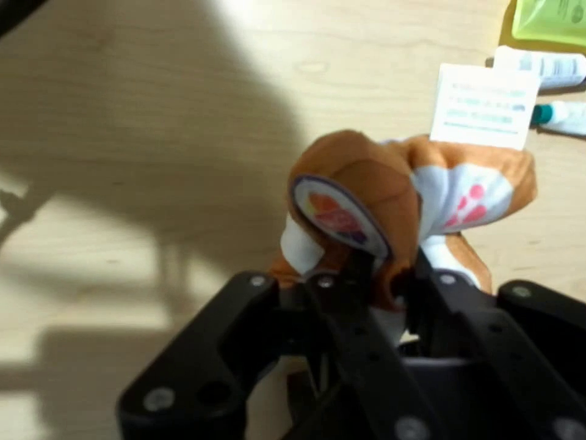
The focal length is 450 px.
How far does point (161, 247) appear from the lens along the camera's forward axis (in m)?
0.229

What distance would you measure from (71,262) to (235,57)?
0.129m

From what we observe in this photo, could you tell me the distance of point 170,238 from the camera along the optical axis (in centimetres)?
23.0

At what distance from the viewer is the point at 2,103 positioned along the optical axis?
20.0 centimetres

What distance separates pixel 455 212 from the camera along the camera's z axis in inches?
5.96

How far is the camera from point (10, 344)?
0.214 metres

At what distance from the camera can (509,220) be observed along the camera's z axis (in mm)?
297

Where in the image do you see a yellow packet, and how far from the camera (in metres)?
(573,25), 0.273 metres

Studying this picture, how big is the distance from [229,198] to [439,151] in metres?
0.120

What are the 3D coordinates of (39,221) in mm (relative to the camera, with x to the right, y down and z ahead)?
(-118, 1, 211)

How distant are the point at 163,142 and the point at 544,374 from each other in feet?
0.628

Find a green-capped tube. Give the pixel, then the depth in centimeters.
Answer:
(579, 118), 28.7 centimeters

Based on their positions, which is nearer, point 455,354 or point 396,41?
point 455,354

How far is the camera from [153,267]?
9.02 inches

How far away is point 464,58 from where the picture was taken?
0.886 feet

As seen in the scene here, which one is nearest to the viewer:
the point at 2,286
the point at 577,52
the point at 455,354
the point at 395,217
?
the point at 455,354

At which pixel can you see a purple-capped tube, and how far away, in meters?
(552,66), 0.268 meters

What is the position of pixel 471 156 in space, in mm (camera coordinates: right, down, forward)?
(61, -22, 152)

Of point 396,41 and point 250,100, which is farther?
point 396,41

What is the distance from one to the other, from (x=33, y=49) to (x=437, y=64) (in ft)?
0.692
